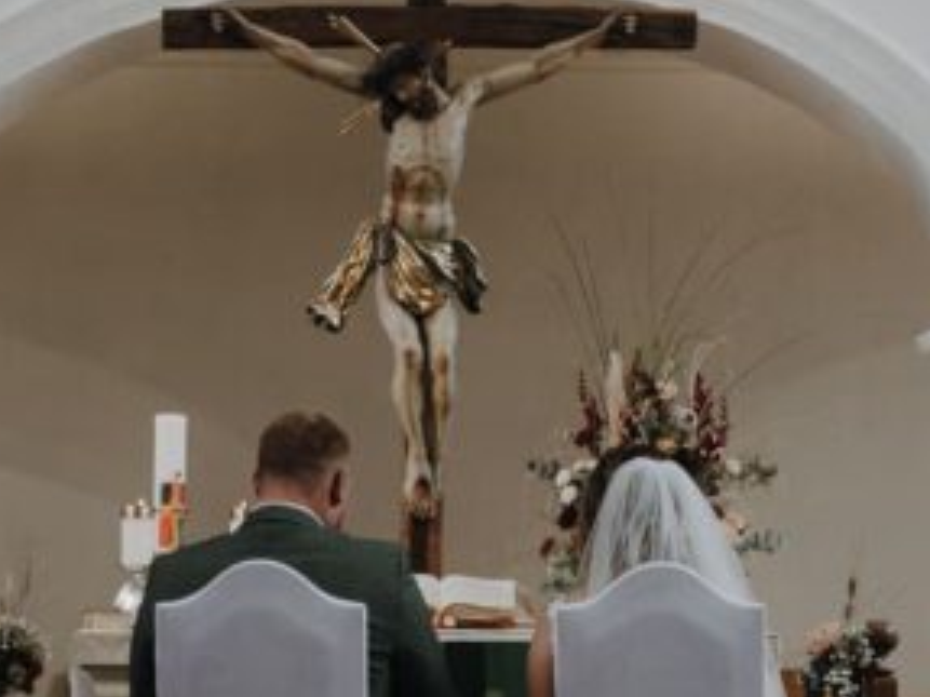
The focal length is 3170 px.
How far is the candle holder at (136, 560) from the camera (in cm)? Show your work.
Opposite edges: (152, 502), (134, 613)
Actual size ≈ 33.4 cm
Size in pixels = √((152 − 134)² + (613 − 502)²) = 112 px
Depth = focal length × actual size / size in pixels = 3170 × 33.4 / 112 = 945.3 cm
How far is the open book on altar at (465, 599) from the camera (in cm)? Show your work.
Opposite edges: (426, 602), (522, 600)
Actual size ≈ 24.2 cm
Size in pixels = √((522 − 426)² + (602 − 600)²) = 96 px
Depth = focal length × actual size / size in pixels = 3170 × 24.2 / 96 = 799.1 cm
